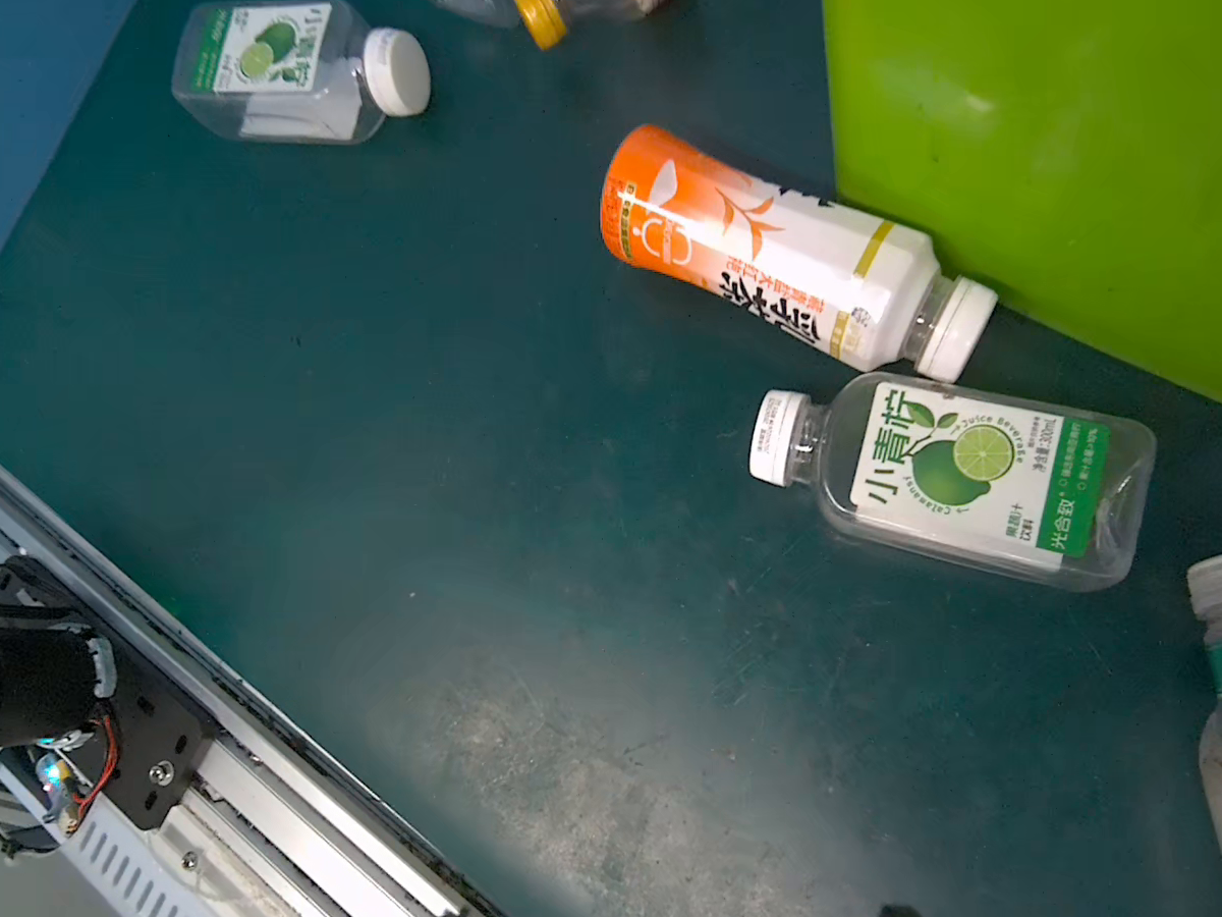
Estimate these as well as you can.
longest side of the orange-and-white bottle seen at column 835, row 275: 18.2 centimeters.
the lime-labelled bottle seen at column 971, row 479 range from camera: 28.3 centimeters.
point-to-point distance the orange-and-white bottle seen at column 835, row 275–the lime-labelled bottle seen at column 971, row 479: 9.9 centimeters.
